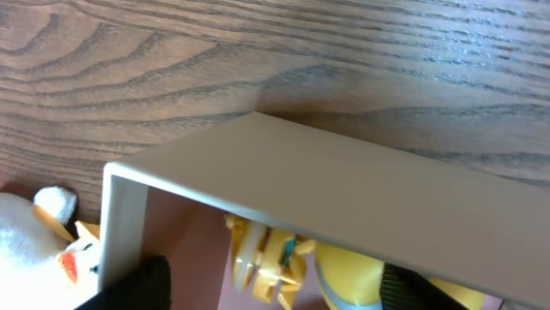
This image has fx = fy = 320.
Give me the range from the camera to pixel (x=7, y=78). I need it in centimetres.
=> 18.5 cm.
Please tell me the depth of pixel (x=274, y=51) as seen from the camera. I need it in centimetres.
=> 14.1 cm.
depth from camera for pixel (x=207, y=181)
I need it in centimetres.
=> 7.0 cm.
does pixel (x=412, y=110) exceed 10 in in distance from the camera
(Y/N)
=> N.
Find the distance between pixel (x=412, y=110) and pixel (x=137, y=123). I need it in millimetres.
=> 137 mm.
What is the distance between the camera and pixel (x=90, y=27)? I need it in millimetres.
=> 163 mm.
